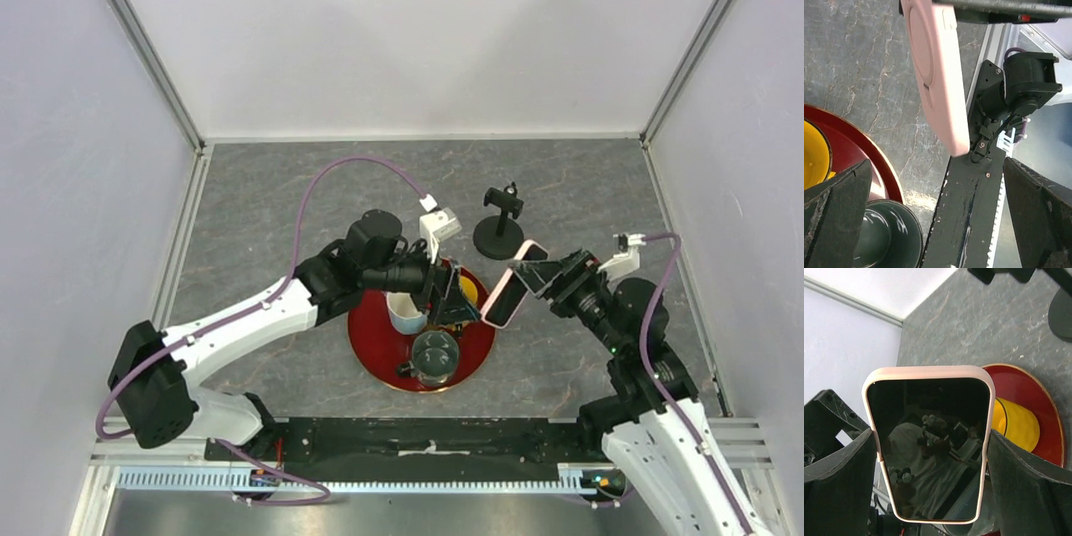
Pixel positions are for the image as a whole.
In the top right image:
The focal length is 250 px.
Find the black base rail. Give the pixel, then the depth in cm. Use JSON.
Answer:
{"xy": [966, 223], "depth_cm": 40.7}

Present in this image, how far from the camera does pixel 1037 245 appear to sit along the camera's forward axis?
98mm

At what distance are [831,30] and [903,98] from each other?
0.472 ft

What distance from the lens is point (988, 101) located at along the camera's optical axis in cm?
44.6

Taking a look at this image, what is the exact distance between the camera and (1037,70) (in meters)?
0.367

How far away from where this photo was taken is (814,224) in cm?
8.2

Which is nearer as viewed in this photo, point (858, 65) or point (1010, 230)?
point (858, 65)

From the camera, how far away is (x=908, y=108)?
1.336 ft

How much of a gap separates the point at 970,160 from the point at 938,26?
331 millimetres

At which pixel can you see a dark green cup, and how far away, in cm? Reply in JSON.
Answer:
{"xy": [881, 243], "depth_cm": 32.3}

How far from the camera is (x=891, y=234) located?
329mm

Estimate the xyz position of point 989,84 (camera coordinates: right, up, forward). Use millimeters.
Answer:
(102, 98, 501)

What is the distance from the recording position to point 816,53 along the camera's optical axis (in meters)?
0.353

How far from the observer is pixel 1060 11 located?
0.436ft

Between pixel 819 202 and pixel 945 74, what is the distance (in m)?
0.089

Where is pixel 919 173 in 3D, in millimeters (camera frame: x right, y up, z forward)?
(-29, -61, 388)

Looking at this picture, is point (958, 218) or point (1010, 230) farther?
point (1010, 230)

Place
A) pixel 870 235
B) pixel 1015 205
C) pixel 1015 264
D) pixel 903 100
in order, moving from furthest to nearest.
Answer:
pixel 1015 264
pixel 903 100
pixel 870 235
pixel 1015 205
